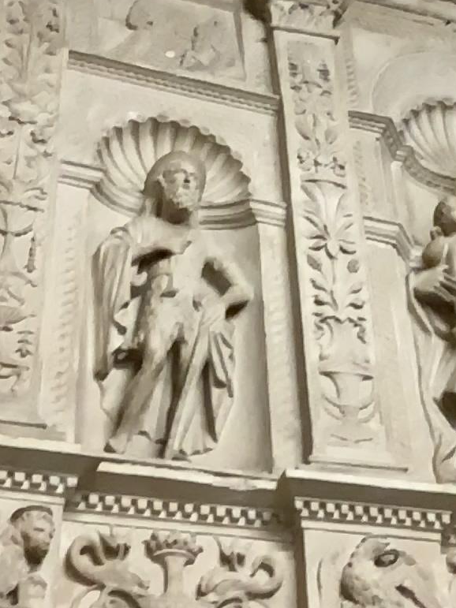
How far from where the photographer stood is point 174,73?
8.39ft

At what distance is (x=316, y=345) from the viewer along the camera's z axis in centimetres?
216

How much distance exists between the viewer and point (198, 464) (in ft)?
6.49

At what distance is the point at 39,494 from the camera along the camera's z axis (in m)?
1.81

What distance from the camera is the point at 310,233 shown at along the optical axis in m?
2.33

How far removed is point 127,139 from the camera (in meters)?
2.41

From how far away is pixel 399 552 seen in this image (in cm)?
192
